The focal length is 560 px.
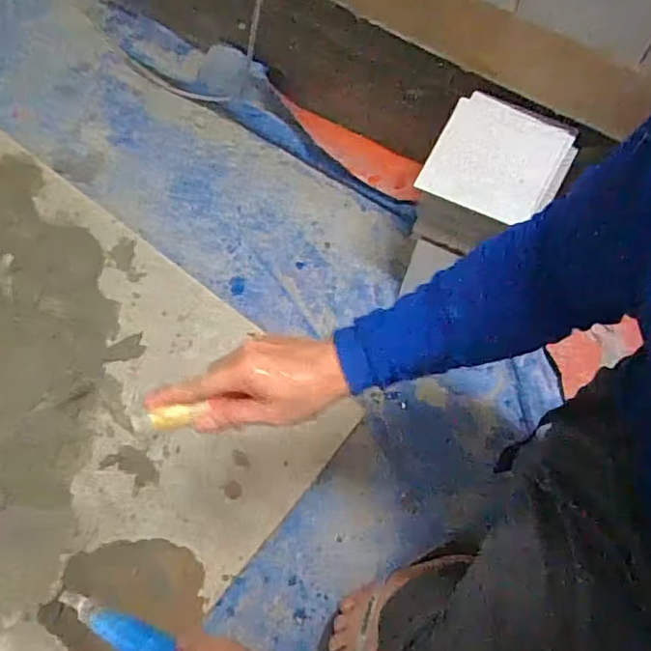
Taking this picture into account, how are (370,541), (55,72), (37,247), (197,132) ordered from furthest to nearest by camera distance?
(55,72) > (197,132) > (37,247) > (370,541)

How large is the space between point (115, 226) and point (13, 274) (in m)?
0.196

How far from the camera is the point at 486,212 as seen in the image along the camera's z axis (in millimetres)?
719

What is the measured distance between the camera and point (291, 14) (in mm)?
925

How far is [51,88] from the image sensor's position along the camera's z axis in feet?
3.919

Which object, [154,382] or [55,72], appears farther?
[55,72]

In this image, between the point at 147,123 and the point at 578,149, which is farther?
the point at 147,123

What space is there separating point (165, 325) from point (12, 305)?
266 millimetres

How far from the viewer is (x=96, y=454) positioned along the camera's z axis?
2.812 ft

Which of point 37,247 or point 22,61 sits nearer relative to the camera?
point 37,247

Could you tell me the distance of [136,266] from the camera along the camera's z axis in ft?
3.213

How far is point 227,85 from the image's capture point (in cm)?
110.2

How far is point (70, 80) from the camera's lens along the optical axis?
3.916 ft

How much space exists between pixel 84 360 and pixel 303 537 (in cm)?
44.3

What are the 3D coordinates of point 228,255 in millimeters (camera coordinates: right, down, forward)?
(-174, -126, 1009)

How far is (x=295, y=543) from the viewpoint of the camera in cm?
82.3

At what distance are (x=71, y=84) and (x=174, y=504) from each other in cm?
91.0

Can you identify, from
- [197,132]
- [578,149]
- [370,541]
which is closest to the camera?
[578,149]

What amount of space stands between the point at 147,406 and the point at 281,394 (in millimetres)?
114

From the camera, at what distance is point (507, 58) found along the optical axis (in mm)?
720

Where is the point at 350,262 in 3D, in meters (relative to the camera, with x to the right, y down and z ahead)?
(0.044, -0.112, 0.993)

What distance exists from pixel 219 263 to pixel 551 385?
58.9 centimetres

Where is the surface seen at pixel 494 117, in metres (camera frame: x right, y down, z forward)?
(0.226, -0.279, 0.754)
